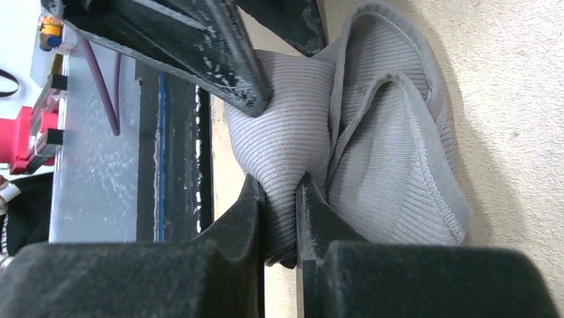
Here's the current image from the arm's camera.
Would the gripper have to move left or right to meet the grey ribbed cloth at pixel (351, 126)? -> right
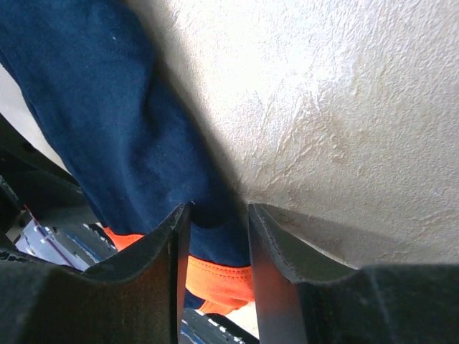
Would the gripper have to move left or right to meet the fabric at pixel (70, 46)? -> left
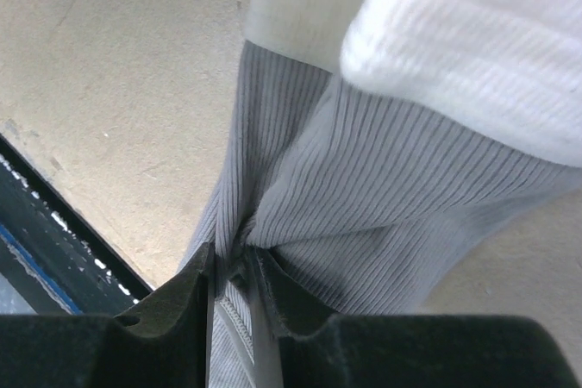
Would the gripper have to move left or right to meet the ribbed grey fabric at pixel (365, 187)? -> right
